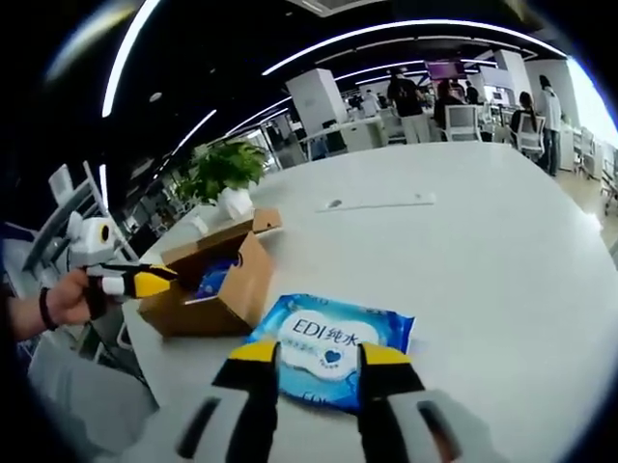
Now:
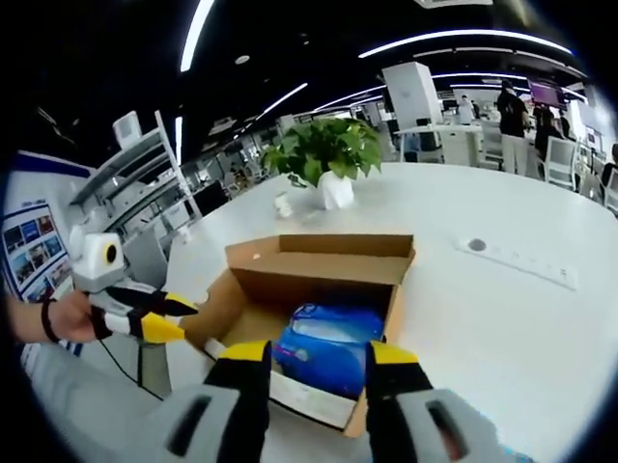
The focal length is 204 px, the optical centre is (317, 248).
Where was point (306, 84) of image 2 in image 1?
[215, 110]
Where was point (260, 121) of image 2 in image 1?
[176, 155]
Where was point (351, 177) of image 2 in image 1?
[243, 187]
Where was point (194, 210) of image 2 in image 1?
[131, 256]
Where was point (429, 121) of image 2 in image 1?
[334, 122]
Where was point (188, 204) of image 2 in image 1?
[125, 252]
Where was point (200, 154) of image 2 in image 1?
[125, 201]
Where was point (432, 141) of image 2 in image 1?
[340, 140]
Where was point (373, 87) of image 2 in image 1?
[279, 101]
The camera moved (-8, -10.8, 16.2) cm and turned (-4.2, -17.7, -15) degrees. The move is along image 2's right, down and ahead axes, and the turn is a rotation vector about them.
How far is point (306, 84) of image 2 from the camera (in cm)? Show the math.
Same point in image 1: (215, 110)
Lens distortion: too large to triangulate
Depth by eye ≈ 402.2 cm
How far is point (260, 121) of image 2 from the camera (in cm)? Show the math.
Same point in image 1: (176, 155)
Lens distortion: too large to triangulate
Depth by eye ≈ 516.2 cm
